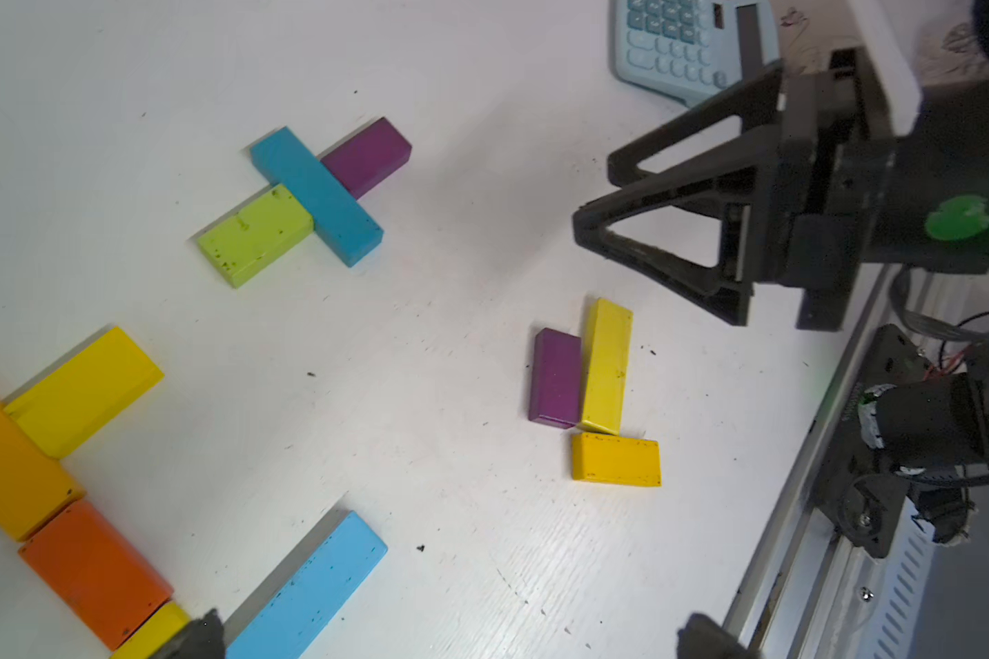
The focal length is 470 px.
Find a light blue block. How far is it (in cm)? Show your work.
Pixel: (305, 600)
Edge pixels: (283, 587), (326, 623)
Size in the image = √((326 − 283)² + (623 − 587)²) = 56 px
True size ≈ 2.7 cm
Depth = focal length × true size / size in the image = 470 × 2.7 / 56 = 22.7 cm
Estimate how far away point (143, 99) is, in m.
0.290
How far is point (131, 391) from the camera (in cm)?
23.8
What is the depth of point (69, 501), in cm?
21.9
